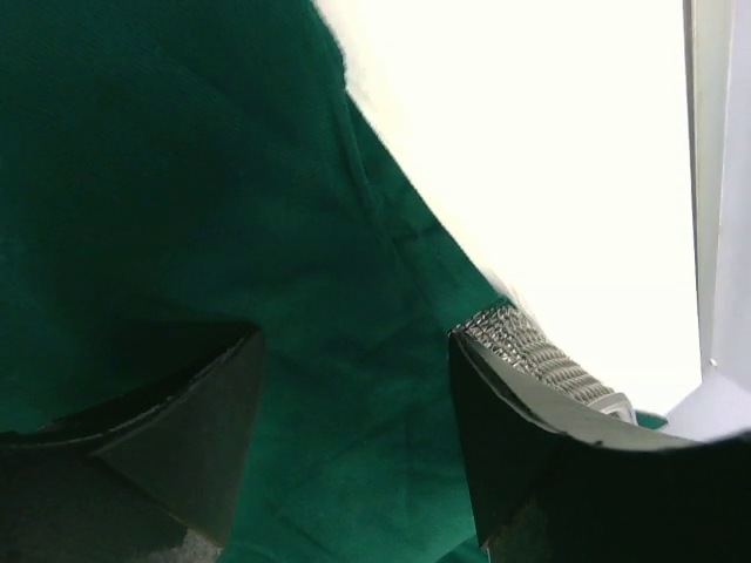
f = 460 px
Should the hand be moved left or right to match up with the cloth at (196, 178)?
I'd say left.
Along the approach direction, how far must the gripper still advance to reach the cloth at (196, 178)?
I'd say 6 millimetres.
